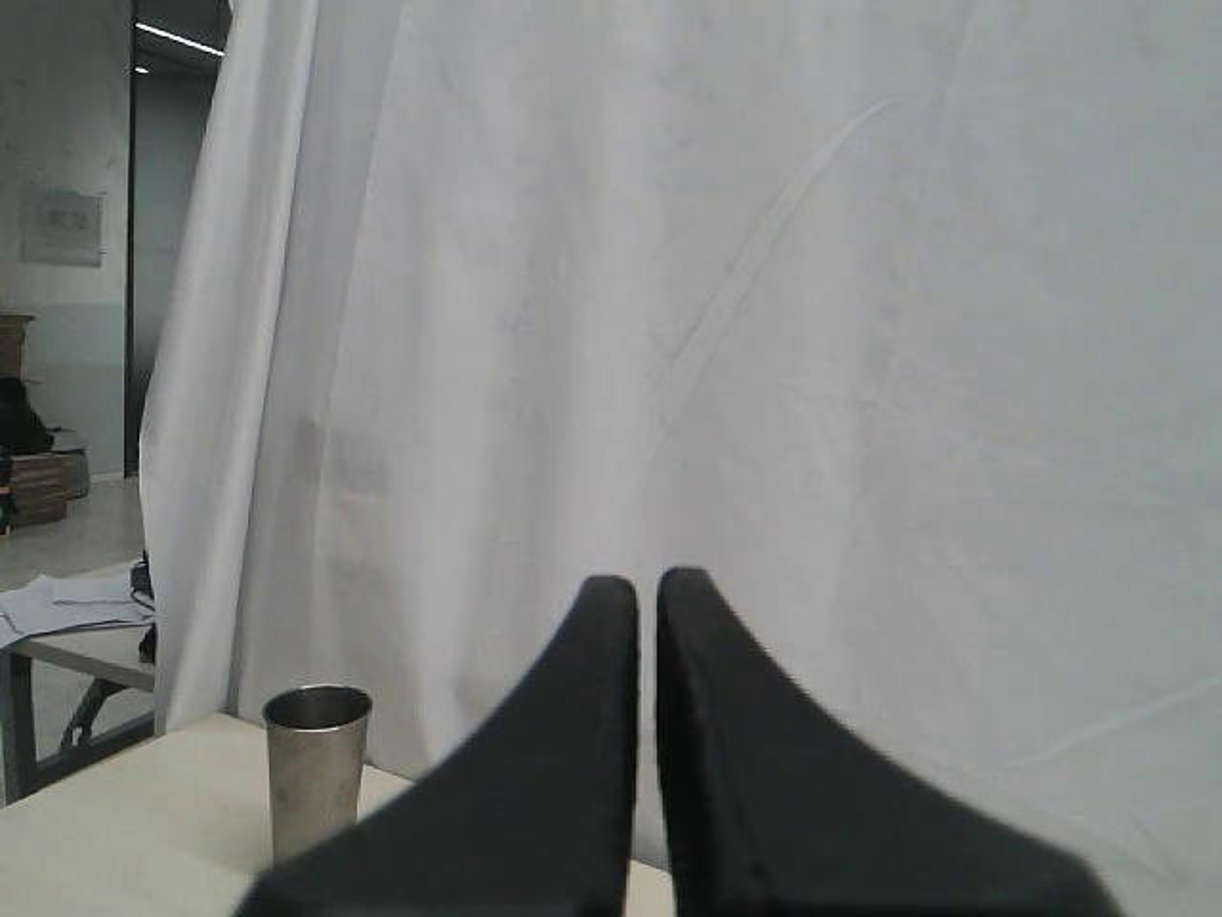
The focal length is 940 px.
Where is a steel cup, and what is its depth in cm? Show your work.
Location: (316, 767)
Endpoints: (269, 776), (360, 771)
Size in pixels = √((360 − 269)² + (776 − 771)²) = 91 px
True size ≈ 7.3 cm
Depth = focal length × true size ÷ size in pixels = 940 × 7.3 ÷ 91 = 75.4 cm
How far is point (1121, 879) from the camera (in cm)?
69.4
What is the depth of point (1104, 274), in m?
0.668
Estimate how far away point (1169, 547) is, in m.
0.665
